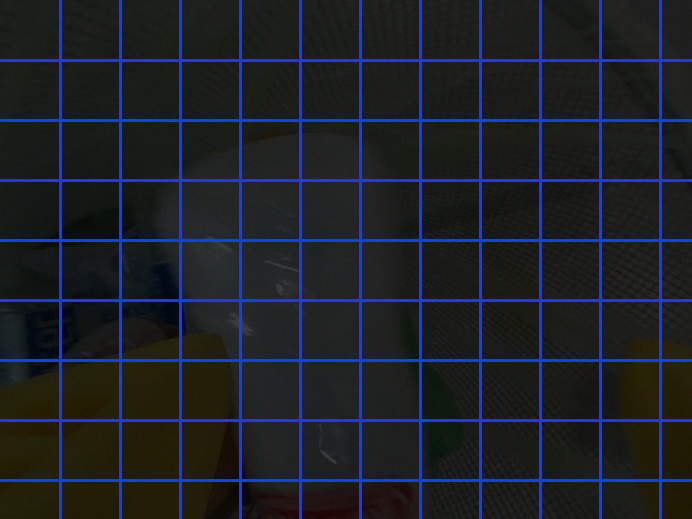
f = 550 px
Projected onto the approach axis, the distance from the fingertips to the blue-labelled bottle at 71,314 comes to 0.085 m.
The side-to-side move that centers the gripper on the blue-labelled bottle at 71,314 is 0.133 m to the left.
